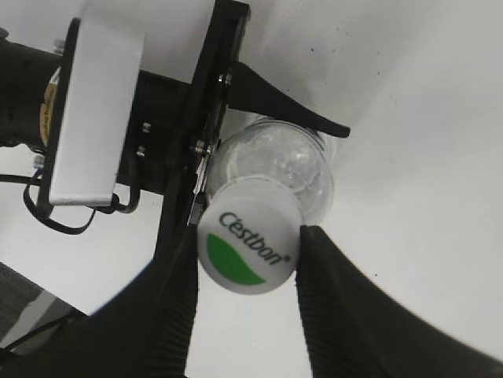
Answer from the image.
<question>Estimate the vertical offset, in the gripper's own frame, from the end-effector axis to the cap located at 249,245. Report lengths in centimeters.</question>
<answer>Shift 0.8 centimetres up to line up.</answer>
